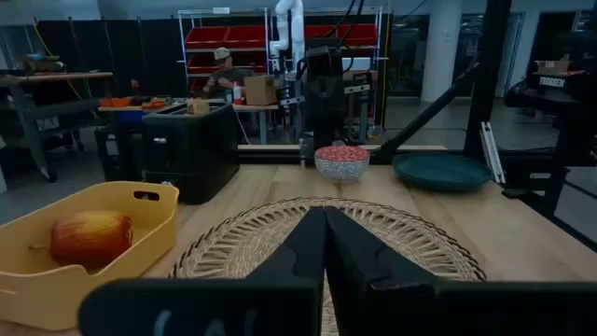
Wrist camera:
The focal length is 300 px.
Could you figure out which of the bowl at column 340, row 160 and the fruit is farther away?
the bowl
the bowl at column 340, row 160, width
4.4 inches
